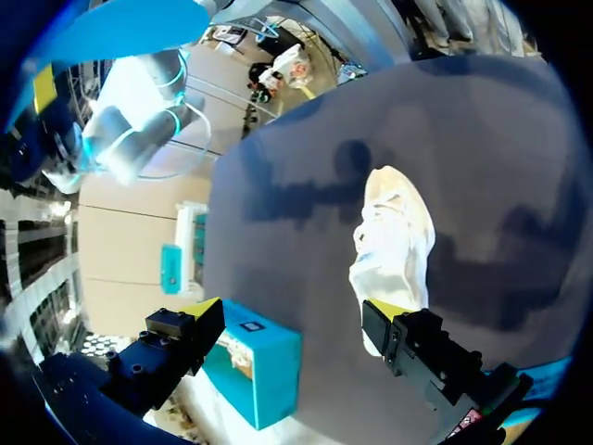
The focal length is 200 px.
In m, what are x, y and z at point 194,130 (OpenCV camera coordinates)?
(-1.139, -1.098, 1.815)

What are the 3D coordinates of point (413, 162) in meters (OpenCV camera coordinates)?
(0.213, -0.115, 0.290)

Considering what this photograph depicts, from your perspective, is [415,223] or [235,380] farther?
[235,380]

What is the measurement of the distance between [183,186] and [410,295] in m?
2.205

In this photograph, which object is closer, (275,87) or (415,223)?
(415,223)

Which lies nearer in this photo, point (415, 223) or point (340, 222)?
point (415, 223)

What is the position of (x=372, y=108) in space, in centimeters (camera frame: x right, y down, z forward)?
(17.2, -26.6, 35.4)

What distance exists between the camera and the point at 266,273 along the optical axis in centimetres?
53.7

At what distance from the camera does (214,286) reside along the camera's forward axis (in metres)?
0.780

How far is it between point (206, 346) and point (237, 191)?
2.245 ft

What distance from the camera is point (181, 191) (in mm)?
1851

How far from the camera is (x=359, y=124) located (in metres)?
0.375

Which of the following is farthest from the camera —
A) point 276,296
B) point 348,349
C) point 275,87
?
point 275,87

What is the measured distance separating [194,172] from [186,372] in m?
2.248

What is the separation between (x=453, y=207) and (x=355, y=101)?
1.076ft

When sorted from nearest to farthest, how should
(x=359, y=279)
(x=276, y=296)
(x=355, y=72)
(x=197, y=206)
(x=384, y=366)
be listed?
(x=359, y=279) → (x=384, y=366) → (x=276, y=296) → (x=355, y=72) → (x=197, y=206)

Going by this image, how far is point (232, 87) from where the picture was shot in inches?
80.95

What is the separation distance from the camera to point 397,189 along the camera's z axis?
25.0 cm

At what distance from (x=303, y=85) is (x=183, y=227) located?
186.4cm

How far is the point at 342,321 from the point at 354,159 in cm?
33.2

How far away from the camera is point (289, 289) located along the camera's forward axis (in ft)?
1.535

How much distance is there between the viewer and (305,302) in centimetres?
42.8

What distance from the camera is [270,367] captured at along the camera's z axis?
0.346 meters
